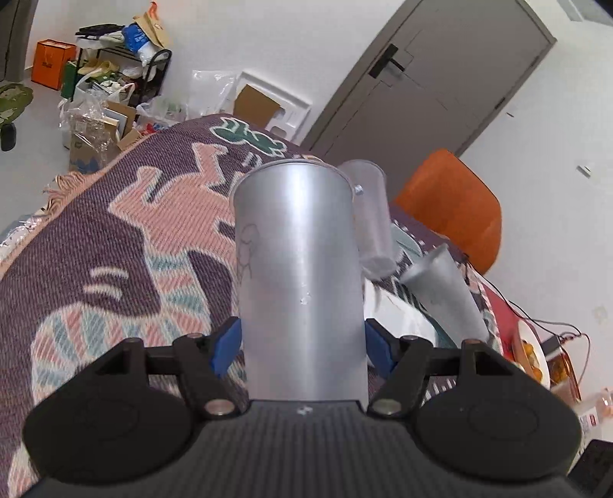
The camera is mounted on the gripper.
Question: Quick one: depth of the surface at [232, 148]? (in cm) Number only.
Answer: 36.3

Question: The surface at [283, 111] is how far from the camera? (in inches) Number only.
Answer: 56.6

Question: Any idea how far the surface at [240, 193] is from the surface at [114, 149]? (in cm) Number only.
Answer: 103.3

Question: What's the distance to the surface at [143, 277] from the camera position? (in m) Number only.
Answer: 0.194

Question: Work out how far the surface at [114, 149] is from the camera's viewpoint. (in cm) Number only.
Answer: 83.9

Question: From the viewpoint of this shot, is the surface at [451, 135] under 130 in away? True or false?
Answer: true

